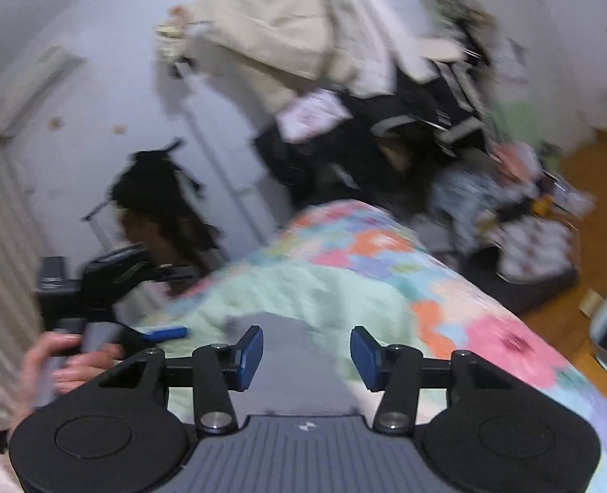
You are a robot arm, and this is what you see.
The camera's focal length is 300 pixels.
### What is the distance between the camera and the surface at (223, 126)?
1: 7.00 metres
2: 1.54 metres
3: 3.29 metres
4: 14.93 metres
2

### What's nearer the camera in this picture, the surface at (333, 252) or the surface at (434, 143)?
1: the surface at (434, 143)
2: the surface at (333, 252)
2

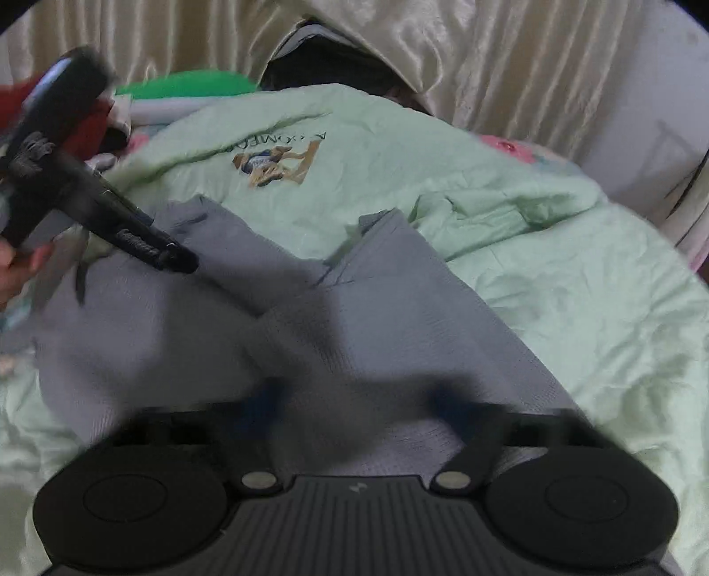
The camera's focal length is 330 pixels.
### What is the distance between the camera and the surface at (608, 390)?
1: 0.13 metres
2: 0.06 metres
3: 0.28 metres
3

### What's nearer the camera in this picture, the surface at (609, 150) or the surface at (398, 65)?
1: the surface at (609, 150)
2: the surface at (398, 65)
2

